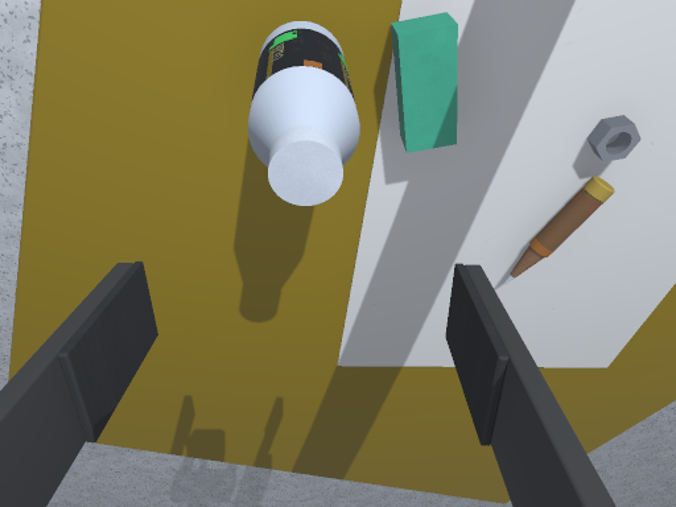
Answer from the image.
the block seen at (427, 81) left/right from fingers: 6 centimetres to the right
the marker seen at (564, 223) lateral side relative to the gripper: right
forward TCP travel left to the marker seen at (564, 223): 22 centimetres
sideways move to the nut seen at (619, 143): 20 centimetres to the right
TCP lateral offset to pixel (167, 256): 13 centimetres to the left
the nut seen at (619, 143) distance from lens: 32 centimetres
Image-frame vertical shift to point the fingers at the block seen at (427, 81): up
